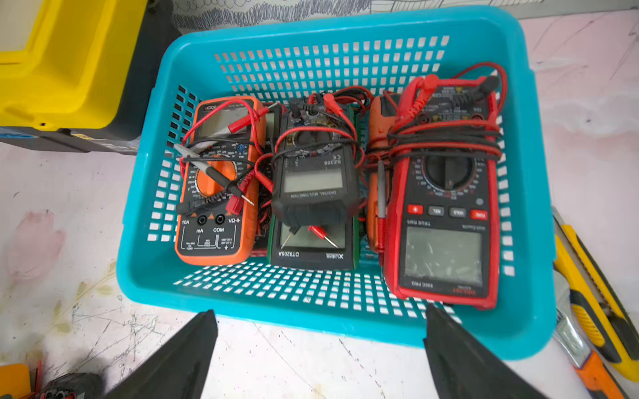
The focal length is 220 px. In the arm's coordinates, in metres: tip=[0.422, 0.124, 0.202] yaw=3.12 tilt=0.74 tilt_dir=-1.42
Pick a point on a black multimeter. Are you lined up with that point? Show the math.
Black multimeter: at (316, 186)
Spot straight below the gripper: (336, 289)
Gap right in the picture ≈ -0.010 m
Gap up in the picture ≈ 0.075 m
Picture right, in the arm's axes = (cos(yaw), sin(yaw)) = (cos(3.12), sin(3.12)) = (-1.000, 0.022)
Picture up, in the arm's axes = (-sin(yaw), cos(yaw)) = (-0.022, -1.000)
Move = gap right * picture right + gap up * picture up = -0.010 * (-1.000, 0.022) + 0.075 * (-0.022, -1.000) = (0.008, -0.075) m
New position = tip + move = (0.422, 0.124) + (0.008, -0.075) = (0.430, 0.049) m
Distance to move = sqrt(0.008^2 + (-0.075)^2) = 0.075 m
Lined up (within 0.02 m)? 0.075 >= 0.02, so no
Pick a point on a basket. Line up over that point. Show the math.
Basket: at (278, 63)
Spot straight below the gripper: (336, 289)
Gap right in the picture ≈ -0.062 m
Gap up in the picture ≈ 0.228 m
Picture right, in the arm's axes = (cos(yaw), sin(yaw)) = (cos(3.12), sin(3.12)) = (-1.000, 0.022)
Picture up, in the arm's axes = (-sin(yaw), cos(yaw)) = (-0.022, -1.000)
Move = gap right * picture right + gap up * picture up = -0.062 * (-1.000, 0.022) + 0.228 * (-0.022, -1.000) = (0.057, -0.229) m
New position = tip + move = (0.422, 0.124) + (0.057, -0.229) = (0.479, -0.105) m
Distance to move = sqrt(0.057^2 + (-0.229)^2) = 0.236 m
Lined up before moving (within 0.02 m)? 0.236 >= 0.02, so no
